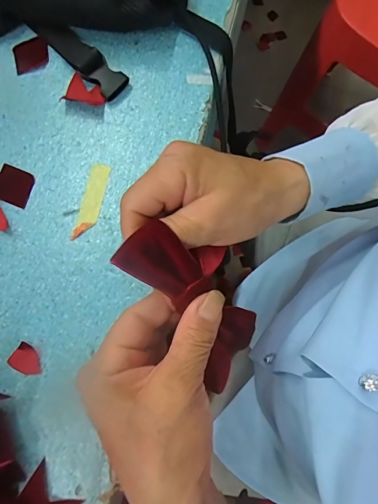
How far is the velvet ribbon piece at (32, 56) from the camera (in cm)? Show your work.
Endpoints: (14, 60), (48, 49)
Real size ≈ 3.5 cm
Size in pixels = √((48 - 14)² + (60 - 49)²) = 36 px
Focal length ≈ 340 px
Depth = focal length · real size / size in pixels = 340 · 3.5 / 36 = 33.1 cm
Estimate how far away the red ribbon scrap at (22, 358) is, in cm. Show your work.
Endpoints: (14, 351), (41, 373)
Real size ≈ 2.8 cm
Size in pixels = √((41 - 14)² + (373 - 351)²) = 35 px
Depth = focal length · real size / size in pixels = 340 · 2.8 / 35 = 27.2 cm
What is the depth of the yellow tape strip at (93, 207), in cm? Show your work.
Endpoints: (100, 164), (78, 237)
Real size ≈ 6.8 cm
Size in pixels = √((100 - 78)² + (237 - 164)²) = 76 px
Depth = focal length · real size / size in pixels = 340 · 6.8 / 76 = 30.4 cm
